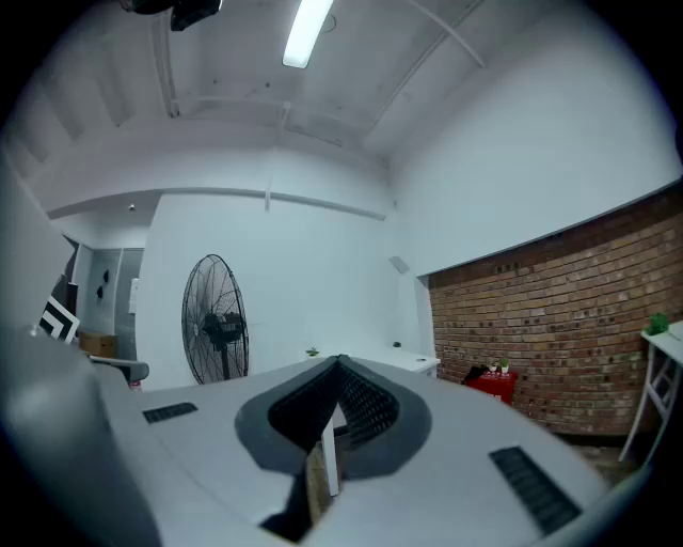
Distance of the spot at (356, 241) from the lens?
1.49 metres
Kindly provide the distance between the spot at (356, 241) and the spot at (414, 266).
0.61 metres
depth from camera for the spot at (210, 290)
0.92 metres
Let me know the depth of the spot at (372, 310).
1.41 metres
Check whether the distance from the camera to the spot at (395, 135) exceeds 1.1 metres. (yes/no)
yes
